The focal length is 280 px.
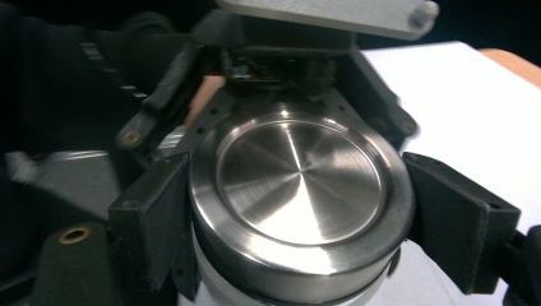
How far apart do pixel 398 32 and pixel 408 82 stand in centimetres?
38.7

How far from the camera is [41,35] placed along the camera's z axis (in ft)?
0.826

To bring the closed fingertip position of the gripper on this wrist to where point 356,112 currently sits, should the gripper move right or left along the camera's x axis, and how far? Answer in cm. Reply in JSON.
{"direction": "right", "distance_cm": 3.5}

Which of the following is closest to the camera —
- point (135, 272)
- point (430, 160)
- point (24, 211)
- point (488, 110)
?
point (135, 272)

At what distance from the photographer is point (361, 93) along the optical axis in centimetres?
13.5

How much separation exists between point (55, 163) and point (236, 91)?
4.815 ft

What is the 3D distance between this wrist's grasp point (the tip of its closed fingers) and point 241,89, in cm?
4.5

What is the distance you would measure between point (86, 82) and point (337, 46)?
0.821 ft

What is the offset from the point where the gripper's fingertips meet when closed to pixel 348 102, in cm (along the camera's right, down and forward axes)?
(3.2, -3.2, 2.9)

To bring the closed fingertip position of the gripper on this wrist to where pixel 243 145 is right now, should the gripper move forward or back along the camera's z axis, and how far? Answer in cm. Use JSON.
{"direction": "back", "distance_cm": 2.6}

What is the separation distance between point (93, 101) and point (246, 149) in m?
0.253

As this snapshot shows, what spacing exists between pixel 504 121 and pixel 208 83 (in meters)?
0.396

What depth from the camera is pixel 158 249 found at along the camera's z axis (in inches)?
2.69

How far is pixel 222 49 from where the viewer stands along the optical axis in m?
0.120

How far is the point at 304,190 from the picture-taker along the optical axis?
7.7cm

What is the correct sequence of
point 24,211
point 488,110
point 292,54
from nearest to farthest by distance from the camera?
1. point 292,54
2. point 24,211
3. point 488,110

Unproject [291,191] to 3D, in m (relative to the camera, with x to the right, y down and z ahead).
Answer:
(0.006, 0.011, 0.077)

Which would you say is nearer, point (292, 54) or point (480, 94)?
point (292, 54)

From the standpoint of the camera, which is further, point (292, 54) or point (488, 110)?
point (488, 110)

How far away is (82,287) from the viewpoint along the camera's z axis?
47 millimetres

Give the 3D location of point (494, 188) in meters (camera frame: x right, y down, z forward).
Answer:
(0.228, 0.036, 0.280)

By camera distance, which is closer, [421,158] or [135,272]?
[135,272]

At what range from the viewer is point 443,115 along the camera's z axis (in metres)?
0.366

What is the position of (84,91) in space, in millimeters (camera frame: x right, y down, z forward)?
(-178, -59, 265)

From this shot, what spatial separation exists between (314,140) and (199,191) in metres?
0.038

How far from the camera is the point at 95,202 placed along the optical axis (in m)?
1.084

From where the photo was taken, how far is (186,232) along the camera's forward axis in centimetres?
8.6
